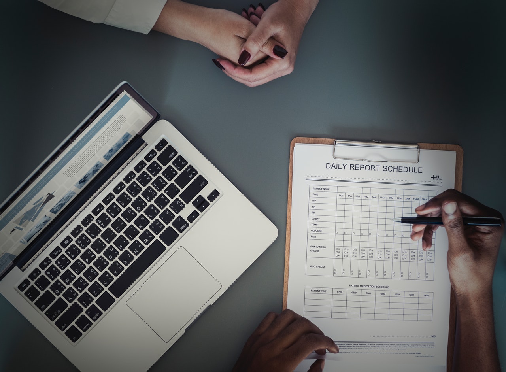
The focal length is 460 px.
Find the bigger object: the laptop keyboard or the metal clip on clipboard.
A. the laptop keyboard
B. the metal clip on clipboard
A.
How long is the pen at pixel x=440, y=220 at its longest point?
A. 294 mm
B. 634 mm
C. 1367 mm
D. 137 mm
D.
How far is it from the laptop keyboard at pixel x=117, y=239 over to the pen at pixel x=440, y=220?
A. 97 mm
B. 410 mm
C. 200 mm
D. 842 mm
B.
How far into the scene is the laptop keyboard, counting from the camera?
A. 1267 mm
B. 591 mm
B.
